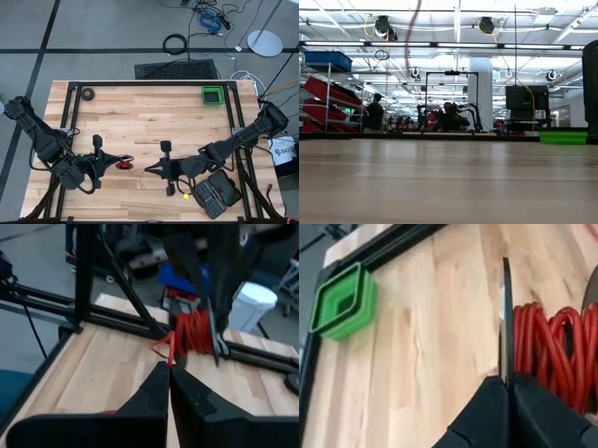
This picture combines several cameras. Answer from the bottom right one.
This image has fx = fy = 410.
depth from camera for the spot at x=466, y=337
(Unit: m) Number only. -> 0.564
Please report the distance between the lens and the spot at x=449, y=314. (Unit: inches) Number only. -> 24.0
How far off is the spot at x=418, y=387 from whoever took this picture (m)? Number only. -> 0.574
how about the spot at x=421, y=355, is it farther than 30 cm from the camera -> Yep
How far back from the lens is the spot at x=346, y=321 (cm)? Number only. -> 71.6
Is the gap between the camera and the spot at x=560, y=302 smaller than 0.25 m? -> Nope
